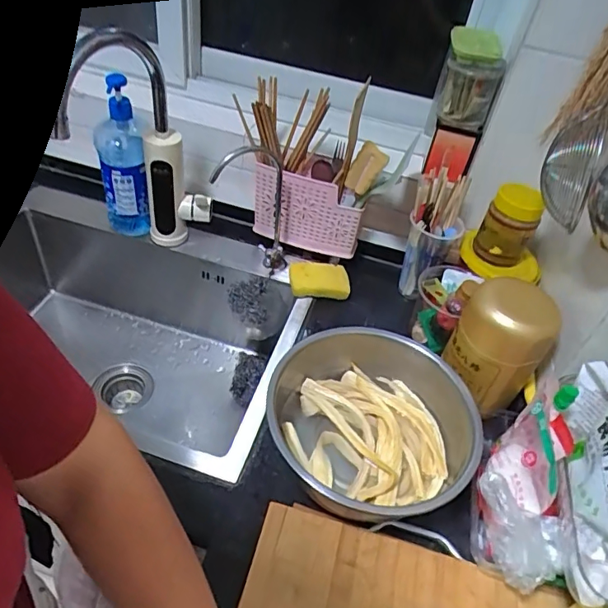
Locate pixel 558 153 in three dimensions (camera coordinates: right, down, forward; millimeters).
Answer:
(297, -176, 579)

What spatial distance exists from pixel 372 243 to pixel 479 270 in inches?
8.04

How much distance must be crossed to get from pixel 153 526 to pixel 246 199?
0.630 meters

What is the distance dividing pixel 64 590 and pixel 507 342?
1.859 feet

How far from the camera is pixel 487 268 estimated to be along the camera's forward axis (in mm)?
718

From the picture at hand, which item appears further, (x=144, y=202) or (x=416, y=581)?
(x=144, y=202)

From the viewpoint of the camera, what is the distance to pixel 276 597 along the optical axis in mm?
497

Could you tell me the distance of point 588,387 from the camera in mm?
557

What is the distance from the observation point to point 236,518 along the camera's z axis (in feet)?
1.819

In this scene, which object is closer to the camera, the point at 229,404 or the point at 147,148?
the point at 147,148

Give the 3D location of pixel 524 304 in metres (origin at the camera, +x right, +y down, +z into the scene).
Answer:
(0.259, 0.000, 0.584)

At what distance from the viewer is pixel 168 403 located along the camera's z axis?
89.7 cm

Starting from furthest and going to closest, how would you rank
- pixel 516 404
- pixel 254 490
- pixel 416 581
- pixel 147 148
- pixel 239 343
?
pixel 239 343
pixel 147 148
pixel 516 404
pixel 254 490
pixel 416 581

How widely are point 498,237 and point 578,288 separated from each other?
0.121m

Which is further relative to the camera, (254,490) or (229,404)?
(229,404)

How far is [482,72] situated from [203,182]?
1.654ft

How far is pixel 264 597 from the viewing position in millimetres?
495

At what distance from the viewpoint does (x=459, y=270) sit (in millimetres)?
728

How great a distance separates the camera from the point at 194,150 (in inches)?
35.23

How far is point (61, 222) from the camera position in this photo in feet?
2.970

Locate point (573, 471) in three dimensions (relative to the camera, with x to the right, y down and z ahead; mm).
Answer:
(268, 166, 492)

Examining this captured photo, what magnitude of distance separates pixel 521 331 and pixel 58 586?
1.928 feet

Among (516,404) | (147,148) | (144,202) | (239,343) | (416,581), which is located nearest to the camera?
(416,581)
